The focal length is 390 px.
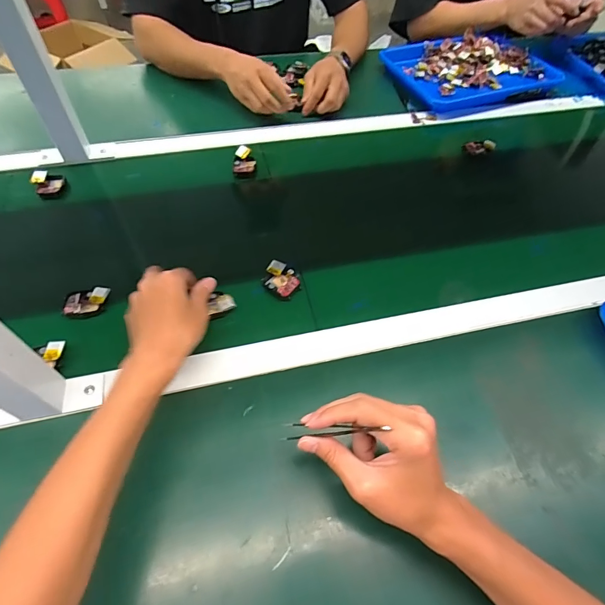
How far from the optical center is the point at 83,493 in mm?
275

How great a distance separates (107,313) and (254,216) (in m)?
0.937

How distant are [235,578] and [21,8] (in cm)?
68.9

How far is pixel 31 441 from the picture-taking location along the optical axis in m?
0.527

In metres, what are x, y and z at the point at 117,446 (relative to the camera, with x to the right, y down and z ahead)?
(-0.143, 0.112, 0.300)

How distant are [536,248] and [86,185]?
91.7cm

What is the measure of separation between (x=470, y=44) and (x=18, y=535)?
108.9 cm

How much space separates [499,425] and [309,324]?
0.241m

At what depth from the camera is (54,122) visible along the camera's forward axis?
1.902 ft

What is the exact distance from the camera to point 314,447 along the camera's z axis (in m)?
0.327

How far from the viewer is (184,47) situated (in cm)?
71.9

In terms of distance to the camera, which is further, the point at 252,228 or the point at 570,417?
the point at 252,228

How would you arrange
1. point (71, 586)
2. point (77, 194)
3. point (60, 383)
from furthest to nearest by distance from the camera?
point (77, 194) → point (60, 383) → point (71, 586)

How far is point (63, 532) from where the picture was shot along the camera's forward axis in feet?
0.841

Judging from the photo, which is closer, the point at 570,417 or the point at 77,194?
the point at 570,417

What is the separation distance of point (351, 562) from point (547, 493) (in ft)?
0.677

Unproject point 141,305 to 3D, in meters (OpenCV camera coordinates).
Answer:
(-0.165, 0.004, 0.399)

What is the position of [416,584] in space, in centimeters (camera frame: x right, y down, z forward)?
(9.8, 24.2, 33.4)

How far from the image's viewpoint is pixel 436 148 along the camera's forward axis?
118.5 centimetres

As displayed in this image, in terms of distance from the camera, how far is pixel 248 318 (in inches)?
19.74

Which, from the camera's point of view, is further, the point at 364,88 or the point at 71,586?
the point at 364,88

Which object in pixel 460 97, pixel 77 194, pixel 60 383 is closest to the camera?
pixel 60 383

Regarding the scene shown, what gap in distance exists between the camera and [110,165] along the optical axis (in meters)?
0.650
